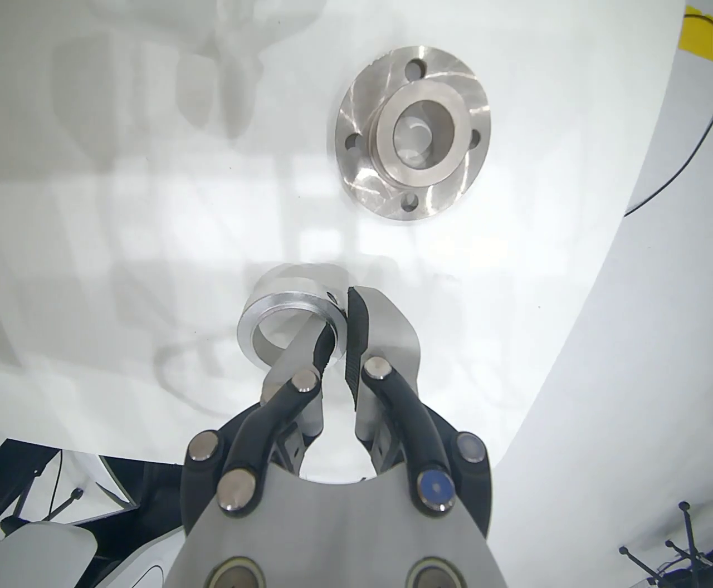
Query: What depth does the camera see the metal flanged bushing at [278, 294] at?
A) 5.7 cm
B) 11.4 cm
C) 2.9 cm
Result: B)
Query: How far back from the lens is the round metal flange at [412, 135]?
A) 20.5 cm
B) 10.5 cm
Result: B)
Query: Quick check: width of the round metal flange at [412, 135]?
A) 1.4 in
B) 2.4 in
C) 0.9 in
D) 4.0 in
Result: B)
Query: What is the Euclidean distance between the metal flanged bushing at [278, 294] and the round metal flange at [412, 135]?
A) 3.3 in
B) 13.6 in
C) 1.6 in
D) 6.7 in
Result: A)
